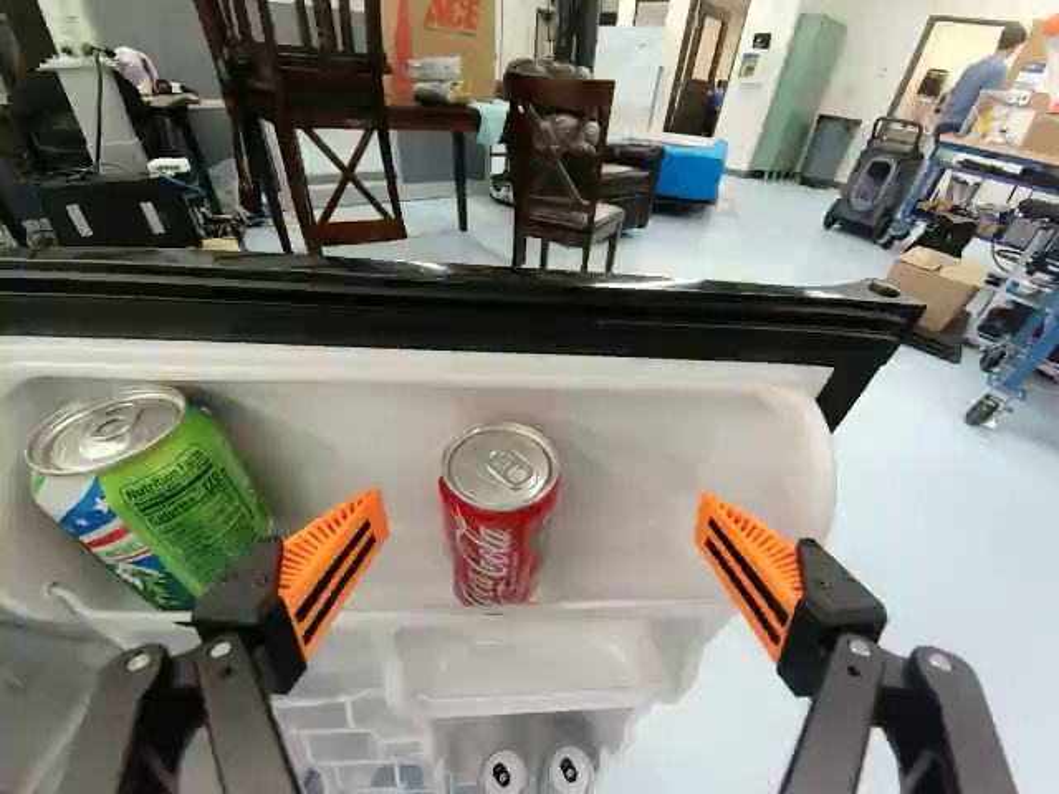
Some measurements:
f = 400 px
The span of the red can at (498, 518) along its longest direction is 9.6 centimetres.
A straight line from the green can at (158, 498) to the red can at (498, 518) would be 13.4 centimetres long.
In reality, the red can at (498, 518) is 4.7 centimetres wide.
